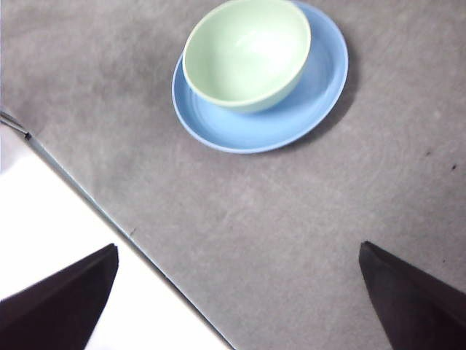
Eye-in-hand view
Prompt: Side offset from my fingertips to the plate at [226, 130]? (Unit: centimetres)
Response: left: 1.5 centimetres

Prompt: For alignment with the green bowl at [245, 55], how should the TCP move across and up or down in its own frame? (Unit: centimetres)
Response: right: 0.7 centimetres; up: 6.2 centimetres

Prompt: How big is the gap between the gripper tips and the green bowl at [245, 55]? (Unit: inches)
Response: 12.8 inches

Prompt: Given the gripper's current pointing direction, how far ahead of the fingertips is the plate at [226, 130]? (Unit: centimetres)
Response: 26.6 centimetres

